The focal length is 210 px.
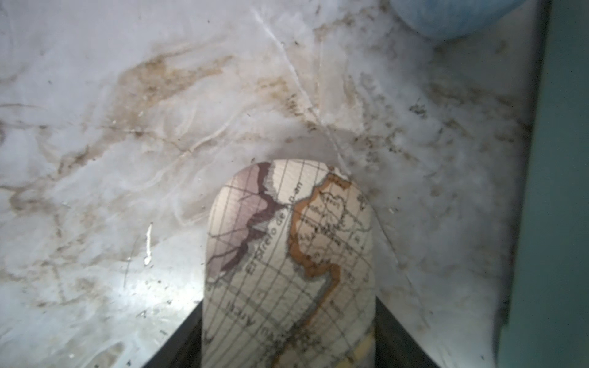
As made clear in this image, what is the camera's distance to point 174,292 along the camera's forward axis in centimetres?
10.1

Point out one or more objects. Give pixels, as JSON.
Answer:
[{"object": "map-print case", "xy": [287, 239]}]

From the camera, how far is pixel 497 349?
0.100m

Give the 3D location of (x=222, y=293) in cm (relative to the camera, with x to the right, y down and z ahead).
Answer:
(-2.1, 3.1, 6.3)

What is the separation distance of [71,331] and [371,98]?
181mm

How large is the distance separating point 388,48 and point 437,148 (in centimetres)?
5.0

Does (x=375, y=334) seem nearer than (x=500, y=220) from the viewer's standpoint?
Yes

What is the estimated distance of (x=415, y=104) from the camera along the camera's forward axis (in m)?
0.099

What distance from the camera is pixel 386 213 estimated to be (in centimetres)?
9.9

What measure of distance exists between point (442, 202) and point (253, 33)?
0.118 metres

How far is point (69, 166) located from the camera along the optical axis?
3.94 inches

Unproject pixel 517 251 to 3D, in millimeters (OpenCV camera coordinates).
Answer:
(106, 29, 96)

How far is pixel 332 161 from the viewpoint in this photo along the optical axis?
99 millimetres

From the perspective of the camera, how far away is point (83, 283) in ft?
0.331

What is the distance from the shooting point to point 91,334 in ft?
0.332

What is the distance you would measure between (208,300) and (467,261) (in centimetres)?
11.7

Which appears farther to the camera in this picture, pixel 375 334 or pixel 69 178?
pixel 69 178
